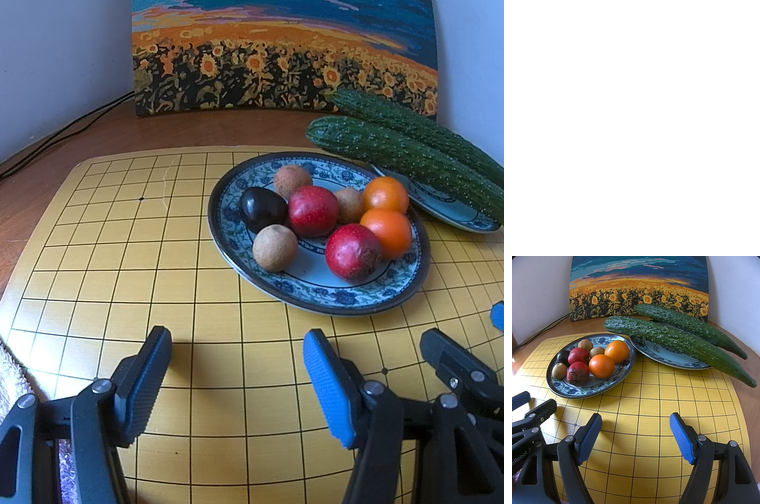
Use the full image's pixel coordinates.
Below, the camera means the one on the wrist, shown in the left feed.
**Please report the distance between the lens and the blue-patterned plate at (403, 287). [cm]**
From where the picture was taken, the blue-patterned plate at (403, 287) is about 13.5 cm away.

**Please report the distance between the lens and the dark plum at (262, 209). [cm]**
From where the picture was taken, the dark plum at (262, 209) is about 14.9 cm away.

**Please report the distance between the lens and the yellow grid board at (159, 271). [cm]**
From where the picture was taken, the yellow grid board at (159, 271) is about 14.7 cm away.

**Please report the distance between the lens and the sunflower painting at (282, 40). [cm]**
From where the picture was taken, the sunflower painting at (282, 40) is about 28.6 cm away.

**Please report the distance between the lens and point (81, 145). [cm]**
From where the picture was taken, point (81, 145) is about 27.2 cm away.

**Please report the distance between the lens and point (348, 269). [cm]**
From where the picture was taken, point (348, 269) is about 12.6 cm away.

